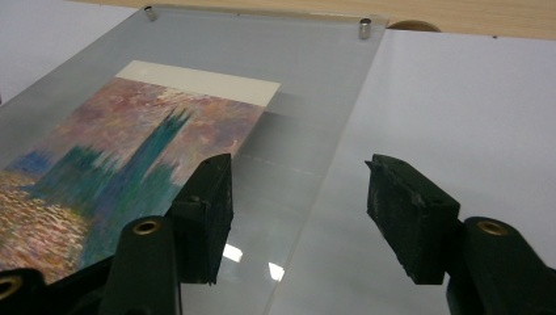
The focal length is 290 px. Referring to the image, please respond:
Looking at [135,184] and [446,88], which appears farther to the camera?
[446,88]

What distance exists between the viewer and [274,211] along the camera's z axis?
0.165 m

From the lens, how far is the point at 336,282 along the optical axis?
141 millimetres

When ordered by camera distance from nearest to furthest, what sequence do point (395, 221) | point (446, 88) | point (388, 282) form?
1. point (395, 221)
2. point (388, 282)
3. point (446, 88)

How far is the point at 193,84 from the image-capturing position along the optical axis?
190mm

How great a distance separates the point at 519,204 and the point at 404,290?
71 millimetres

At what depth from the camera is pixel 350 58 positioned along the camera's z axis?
0.682ft

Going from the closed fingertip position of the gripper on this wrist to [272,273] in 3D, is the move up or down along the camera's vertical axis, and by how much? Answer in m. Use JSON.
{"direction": "down", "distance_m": 0.055}

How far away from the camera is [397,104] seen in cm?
17.9

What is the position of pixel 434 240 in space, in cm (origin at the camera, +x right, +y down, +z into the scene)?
(3.9, 2.1, 7.0)

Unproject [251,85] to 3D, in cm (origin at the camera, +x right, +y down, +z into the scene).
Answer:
(-1.7, -4.5, 18.0)

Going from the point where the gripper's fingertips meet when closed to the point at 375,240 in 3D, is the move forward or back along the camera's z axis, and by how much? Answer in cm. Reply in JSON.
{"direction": "forward", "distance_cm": 3.3}

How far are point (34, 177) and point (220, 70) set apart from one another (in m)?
0.143

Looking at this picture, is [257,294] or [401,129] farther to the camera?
[401,129]

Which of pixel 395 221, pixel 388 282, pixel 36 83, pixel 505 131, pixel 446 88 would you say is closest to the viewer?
pixel 395 221

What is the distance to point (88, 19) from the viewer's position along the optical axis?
0.327 meters

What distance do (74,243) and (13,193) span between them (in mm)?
60

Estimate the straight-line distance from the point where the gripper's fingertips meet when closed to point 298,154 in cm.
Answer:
6.8

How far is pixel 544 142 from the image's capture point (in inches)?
5.86

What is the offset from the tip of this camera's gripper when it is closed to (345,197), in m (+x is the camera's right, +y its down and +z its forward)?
(0.029, 0.016, 0.048)

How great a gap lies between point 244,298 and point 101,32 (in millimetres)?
315

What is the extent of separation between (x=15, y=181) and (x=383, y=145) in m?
0.211

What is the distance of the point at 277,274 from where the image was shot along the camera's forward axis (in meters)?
0.148

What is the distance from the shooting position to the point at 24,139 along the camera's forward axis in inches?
9.70

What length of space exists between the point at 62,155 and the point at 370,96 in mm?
192

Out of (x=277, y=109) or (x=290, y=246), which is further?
(x=277, y=109)

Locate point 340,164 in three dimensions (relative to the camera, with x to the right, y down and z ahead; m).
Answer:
(0.037, 0.005, 0.170)
